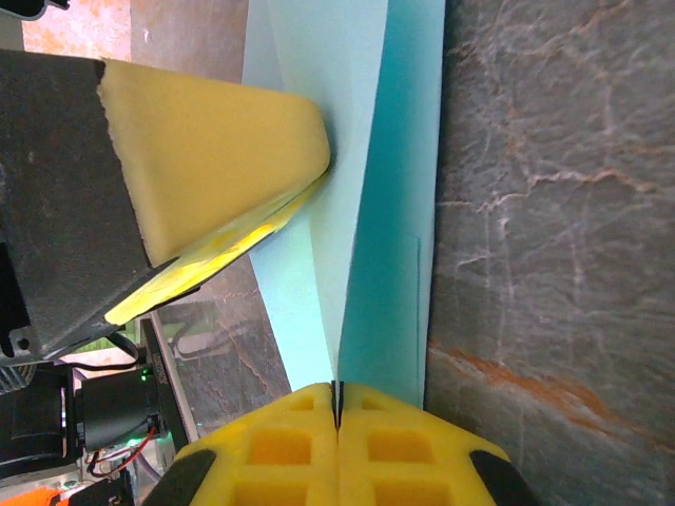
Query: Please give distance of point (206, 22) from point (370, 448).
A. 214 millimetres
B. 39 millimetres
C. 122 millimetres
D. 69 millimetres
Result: A
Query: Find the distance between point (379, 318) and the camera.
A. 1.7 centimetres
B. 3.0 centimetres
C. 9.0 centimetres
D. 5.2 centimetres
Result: C
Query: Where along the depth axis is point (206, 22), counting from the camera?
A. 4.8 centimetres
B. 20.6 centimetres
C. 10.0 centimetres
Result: B
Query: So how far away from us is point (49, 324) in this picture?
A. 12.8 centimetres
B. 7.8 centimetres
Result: B
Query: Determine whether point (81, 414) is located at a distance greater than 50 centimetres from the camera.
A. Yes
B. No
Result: B
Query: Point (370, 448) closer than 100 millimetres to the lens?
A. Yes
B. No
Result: A
